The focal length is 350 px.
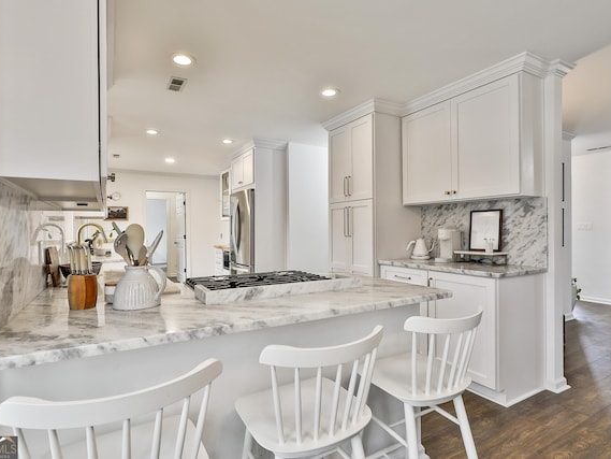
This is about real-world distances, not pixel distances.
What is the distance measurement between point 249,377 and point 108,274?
1.54 m

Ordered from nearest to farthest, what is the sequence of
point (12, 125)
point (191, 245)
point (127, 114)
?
1. point (12, 125)
2. point (127, 114)
3. point (191, 245)

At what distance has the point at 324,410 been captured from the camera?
1.16m

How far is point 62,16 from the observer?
3.20 feet

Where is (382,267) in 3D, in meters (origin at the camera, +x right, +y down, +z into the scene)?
(0.69, 0.34, 3.14)

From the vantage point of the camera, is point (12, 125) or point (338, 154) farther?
point (338, 154)

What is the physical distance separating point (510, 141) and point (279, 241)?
279cm

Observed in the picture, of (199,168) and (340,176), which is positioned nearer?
(340,176)

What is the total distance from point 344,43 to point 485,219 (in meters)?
1.83

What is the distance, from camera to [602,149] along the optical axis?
516 cm

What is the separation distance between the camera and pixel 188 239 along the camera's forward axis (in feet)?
22.4

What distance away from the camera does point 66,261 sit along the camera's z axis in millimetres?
2320

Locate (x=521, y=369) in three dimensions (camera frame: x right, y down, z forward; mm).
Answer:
(1490, 966, 2447)

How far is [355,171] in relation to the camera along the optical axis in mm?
3348

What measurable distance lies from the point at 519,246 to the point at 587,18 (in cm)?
149

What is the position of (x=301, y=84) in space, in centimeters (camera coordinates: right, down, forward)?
(-4, -114, 272)

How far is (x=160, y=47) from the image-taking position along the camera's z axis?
2.11 meters

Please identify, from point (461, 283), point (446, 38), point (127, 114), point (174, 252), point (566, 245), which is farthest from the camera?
point (174, 252)

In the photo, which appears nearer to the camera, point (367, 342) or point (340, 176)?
point (367, 342)

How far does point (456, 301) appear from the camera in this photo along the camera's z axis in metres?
2.55

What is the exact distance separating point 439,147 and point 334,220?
4.06 feet

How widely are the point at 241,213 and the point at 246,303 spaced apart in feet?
11.0

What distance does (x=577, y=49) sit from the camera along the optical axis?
2296 mm
